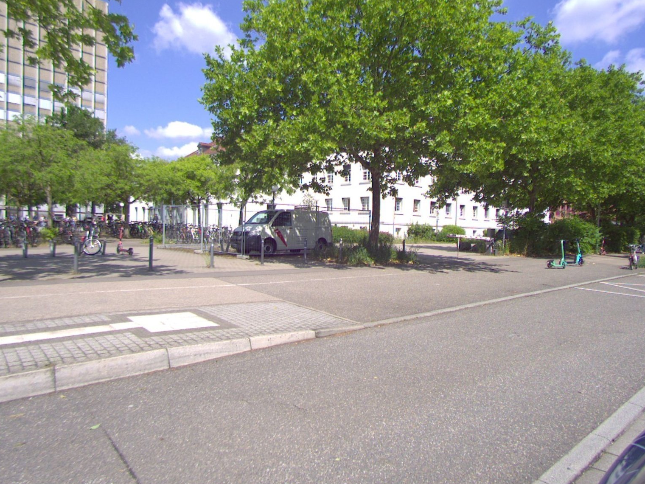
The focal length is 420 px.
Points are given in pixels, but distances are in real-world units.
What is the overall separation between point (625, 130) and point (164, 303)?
76.0ft

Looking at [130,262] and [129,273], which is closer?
[129,273]

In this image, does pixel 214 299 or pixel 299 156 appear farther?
pixel 299 156

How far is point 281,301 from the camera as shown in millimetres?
7509

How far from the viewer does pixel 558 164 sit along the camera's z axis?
25.5 metres

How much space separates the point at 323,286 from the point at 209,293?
2685 millimetres

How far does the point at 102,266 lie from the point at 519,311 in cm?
1021

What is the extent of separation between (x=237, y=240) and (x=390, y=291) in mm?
9238

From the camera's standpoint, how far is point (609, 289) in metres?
11.8

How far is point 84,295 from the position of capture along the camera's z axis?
265 inches

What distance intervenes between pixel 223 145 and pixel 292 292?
8.14 metres

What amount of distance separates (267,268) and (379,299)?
4.60 meters

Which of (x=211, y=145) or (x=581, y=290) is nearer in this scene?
(x=581, y=290)

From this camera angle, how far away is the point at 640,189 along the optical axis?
29256mm

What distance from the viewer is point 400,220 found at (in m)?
40.4

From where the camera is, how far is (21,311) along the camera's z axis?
17.7 feet

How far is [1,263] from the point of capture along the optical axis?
453 inches

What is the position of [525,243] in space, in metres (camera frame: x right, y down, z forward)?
(11.37, 0.06, 24.13)

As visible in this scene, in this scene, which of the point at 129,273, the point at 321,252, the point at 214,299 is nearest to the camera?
the point at 214,299

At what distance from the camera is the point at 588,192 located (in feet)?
67.9

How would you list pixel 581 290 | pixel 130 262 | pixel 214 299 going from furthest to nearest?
pixel 130 262
pixel 581 290
pixel 214 299

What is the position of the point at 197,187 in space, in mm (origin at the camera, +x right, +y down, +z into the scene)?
(-10264, -4270, 33967)

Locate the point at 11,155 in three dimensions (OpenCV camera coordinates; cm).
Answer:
(-1602, -428, 2101)
